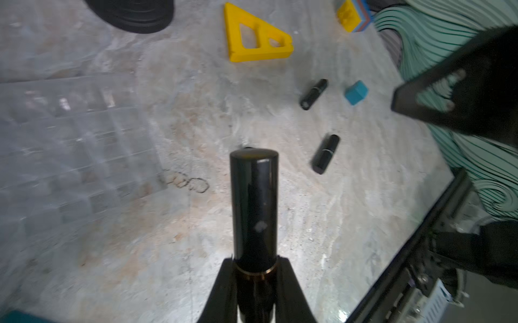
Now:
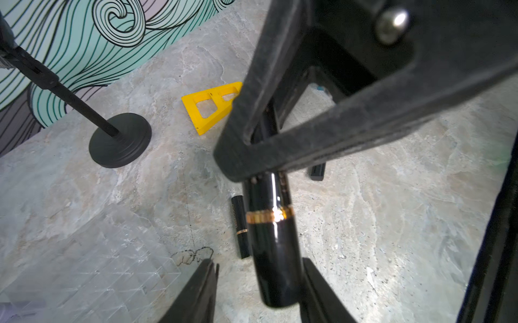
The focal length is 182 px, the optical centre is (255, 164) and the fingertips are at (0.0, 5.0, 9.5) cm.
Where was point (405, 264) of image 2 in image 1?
[346, 261]
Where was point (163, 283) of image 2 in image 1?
[143, 193]
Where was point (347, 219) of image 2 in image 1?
[324, 213]
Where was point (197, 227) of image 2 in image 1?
[199, 155]
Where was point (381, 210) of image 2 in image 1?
[347, 218]
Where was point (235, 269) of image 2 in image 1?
[225, 212]
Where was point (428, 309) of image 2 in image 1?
[347, 293]
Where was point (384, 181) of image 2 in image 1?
[357, 198]
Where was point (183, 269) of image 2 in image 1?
[171, 190]
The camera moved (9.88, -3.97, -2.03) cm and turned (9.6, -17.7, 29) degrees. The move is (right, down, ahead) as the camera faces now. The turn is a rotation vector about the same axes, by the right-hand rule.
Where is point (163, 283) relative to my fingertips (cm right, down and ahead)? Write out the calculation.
Match in image 1: (143, 193)
Lens distortion: small
With the camera's turn undone = (143, 193) rotated by (-9.6, 17.7, -29) degrees = (236, 255)
Parallax in x = 236 - 163 = 73 px
Pixels from centre = 236 - 255 = -19 px
Depth = (focal length * move right - pixels from centre * move ahead) / parallax = (182 * 9.88 - (-19) * (-2.03)) / 73 = (1798.16 - 38.57) / 73 = 1759.59 / 73 = 24.1 cm
Right of the camera ≈ -12.3 cm
Down from the camera ≈ 14.8 cm
Offset = (right, down, depth) - fingertips = (-12.3, 14.8, 24.1) - (0.0, 5.0, 9.5) = (-12.3, 9.8, 14.6) cm
Between the fingers? no
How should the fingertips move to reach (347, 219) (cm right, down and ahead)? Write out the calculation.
Match in image 1: (324, 213)
Lens distortion: small
With the camera's turn undone = (324, 213) rotated by (-9.6, 17.7, -29) degrees = (433, 193)
Parallax in x = 433 - 347 = 86 px
Pixels from centre = 433 - 255 = 178 px
Depth = (focal length * move right - pixels from centre * move ahead) / parallax = (182 * 9.88 - 178 * (-2.03)) / 86 = (1798.16 - (-361.34)) / 86 = 2159.5 / 86 = 25.1 cm
Right of the camera ≈ 12.6 cm
Down from the camera ≈ 7.1 cm
Offset = (right, down, depth) - fingertips = (12.6, 7.1, 25.1) - (0.0, 5.0, 9.5) = (12.6, 2.1, 15.6) cm
Between the fingers? no
